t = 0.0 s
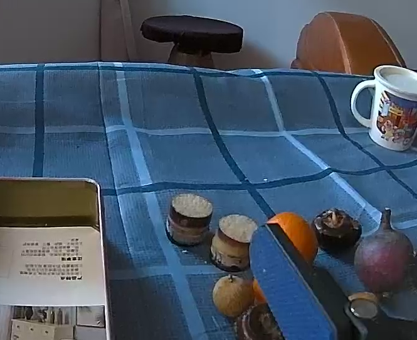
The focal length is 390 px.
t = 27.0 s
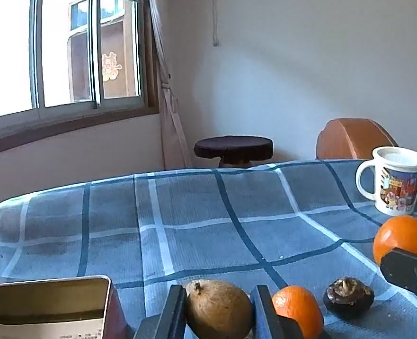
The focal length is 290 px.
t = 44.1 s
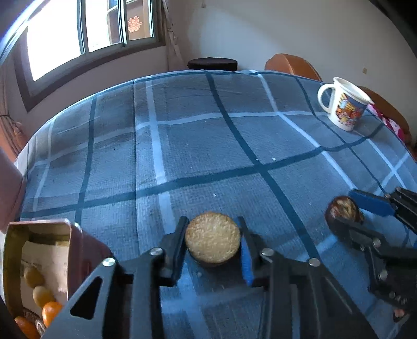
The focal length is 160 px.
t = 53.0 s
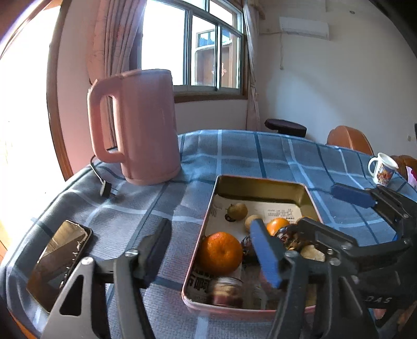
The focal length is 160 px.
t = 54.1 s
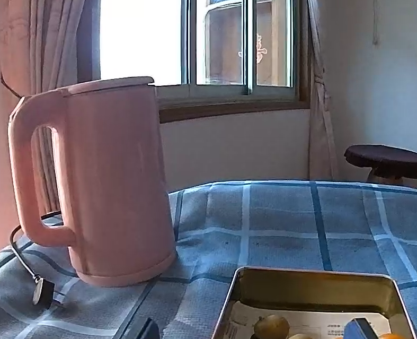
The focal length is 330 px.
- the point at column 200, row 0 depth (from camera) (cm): 157
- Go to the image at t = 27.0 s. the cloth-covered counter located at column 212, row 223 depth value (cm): 39
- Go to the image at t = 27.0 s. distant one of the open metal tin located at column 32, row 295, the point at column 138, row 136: point at column 138, row 136
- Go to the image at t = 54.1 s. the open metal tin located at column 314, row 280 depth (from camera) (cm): 27
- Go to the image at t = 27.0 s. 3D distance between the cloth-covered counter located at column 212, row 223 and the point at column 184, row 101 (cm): 246
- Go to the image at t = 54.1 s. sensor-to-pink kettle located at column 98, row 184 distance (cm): 33
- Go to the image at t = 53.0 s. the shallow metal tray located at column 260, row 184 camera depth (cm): 25
